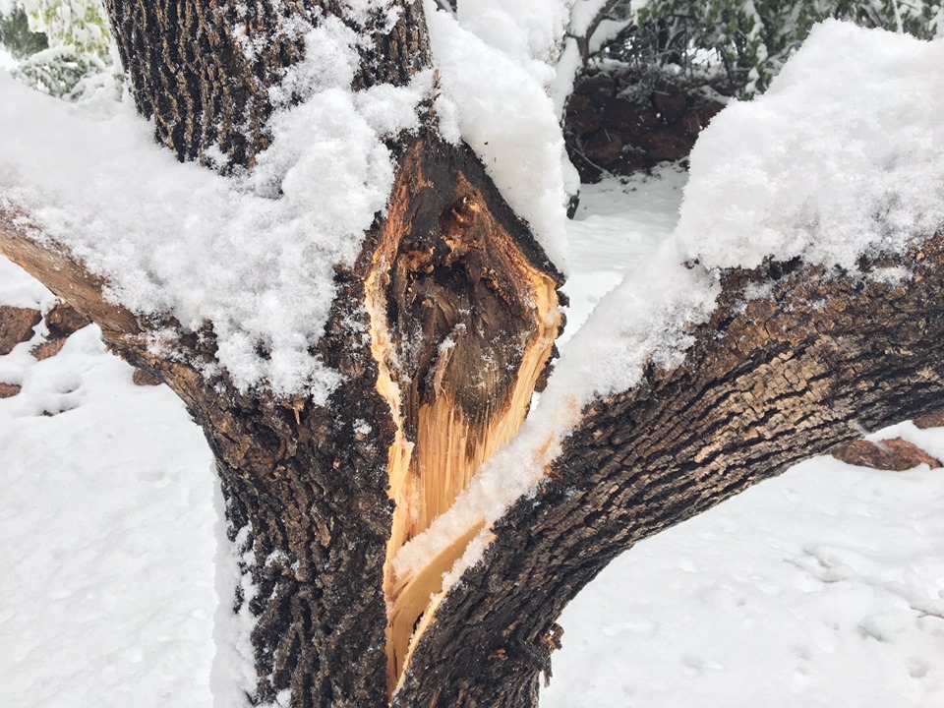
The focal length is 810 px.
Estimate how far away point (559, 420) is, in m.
0.769
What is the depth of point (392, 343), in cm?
74.6
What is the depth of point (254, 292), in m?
0.726
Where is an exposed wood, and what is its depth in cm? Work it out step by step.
Pixel: (449, 344)
Edges: (394, 682), (469, 151)
Size in pixels = sqrt((469 - 394)^2 + (682 - 151)^2) = 536 px
Physical size: about 52.0 cm
Depth = focal length * physical size / size in pixels = 810 * 52.0 / 536 = 78.6 cm
